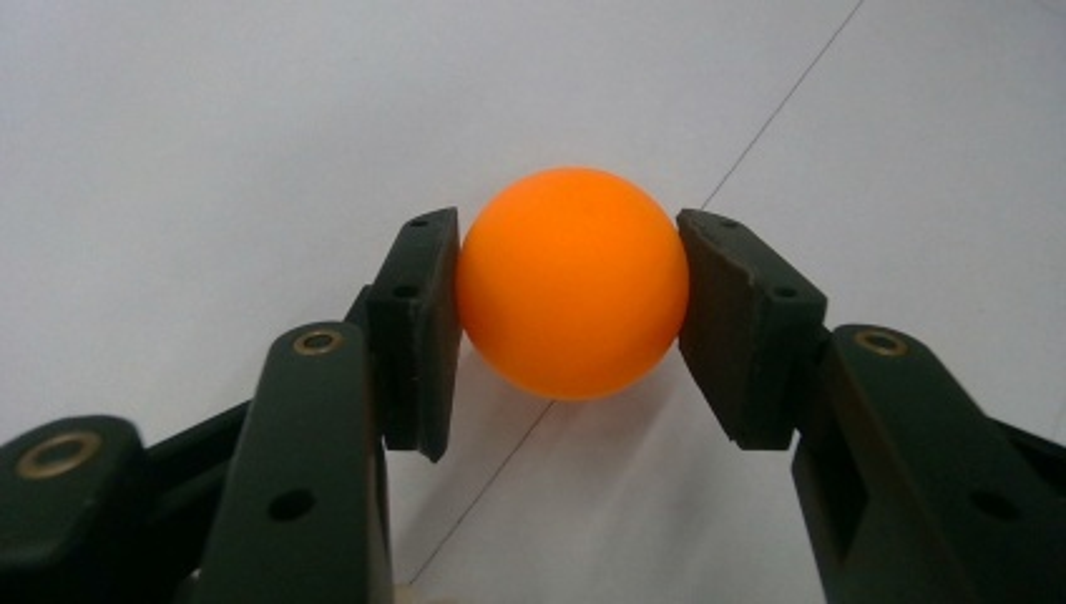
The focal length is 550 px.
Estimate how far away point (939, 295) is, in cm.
13.3
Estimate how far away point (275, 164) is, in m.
0.136
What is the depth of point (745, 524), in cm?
11.0
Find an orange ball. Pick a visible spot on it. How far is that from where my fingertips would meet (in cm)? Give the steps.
Where the fingertips would meet: pixel (556, 278), depth ≈ 10.8 cm
Orange ball: pixel (571, 278), depth ≈ 7.2 cm
Ahead = object depth - fingertip depth = 7.2 - 10.8 = -3.6 cm
Right of the fingertips ≈ 0.0 cm
Down from the fingertips ≈ 0.1 cm
Straight-line distance = sqrt(ahead^2 + right^2 + down^2) = sqrt((-3.6)^2 + 0.0^2 + 0.1^2) = 3.6 cm
